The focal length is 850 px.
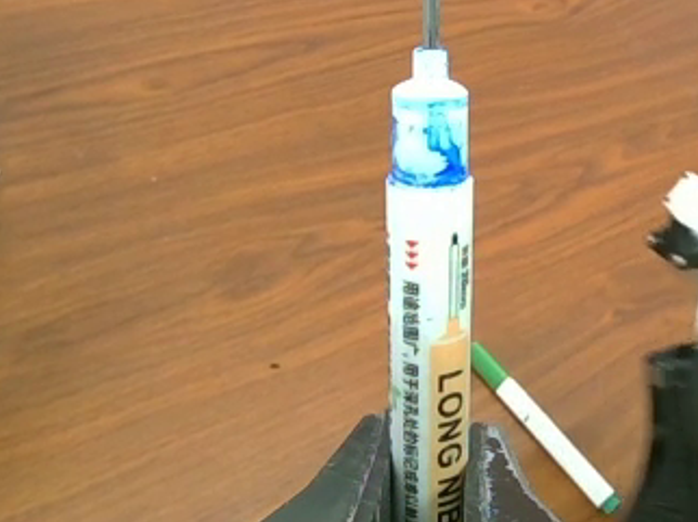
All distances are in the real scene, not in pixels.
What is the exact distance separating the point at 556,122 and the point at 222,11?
0.264 meters

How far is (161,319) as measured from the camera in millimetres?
482

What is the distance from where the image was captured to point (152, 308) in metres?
0.486

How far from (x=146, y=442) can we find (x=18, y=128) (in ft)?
0.766

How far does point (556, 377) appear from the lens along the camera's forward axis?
48.9 cm

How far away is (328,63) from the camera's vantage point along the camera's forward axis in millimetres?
640

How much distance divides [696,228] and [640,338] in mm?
185

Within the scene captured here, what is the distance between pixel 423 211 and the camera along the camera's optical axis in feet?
0.341

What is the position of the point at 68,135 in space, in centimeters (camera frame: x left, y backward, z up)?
(17.2, -55.9, 7.7)

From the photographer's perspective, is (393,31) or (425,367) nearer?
(425,367)

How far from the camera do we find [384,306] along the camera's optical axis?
506mm

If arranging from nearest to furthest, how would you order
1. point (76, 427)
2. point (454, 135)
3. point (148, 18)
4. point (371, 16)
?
point (454, 135) → point (76, 427) → point (148, 18) → point (371, 16)

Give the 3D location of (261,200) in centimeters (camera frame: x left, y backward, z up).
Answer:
(5.3, -54.6, 3.7)

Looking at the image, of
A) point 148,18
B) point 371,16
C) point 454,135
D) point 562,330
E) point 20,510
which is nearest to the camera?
point 454,135

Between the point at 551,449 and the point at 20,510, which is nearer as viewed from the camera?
the point at 20,510

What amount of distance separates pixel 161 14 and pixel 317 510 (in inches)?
23.58

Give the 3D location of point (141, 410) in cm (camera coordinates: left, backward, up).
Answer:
(10.4, -44.6, -7.6)

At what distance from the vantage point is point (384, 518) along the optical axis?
11.2 cm

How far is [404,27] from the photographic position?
682 mm

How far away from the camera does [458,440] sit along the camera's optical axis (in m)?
0.117

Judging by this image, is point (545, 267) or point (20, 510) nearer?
point (20, 510)

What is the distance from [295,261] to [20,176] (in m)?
0.168

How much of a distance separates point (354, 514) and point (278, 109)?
0.522m
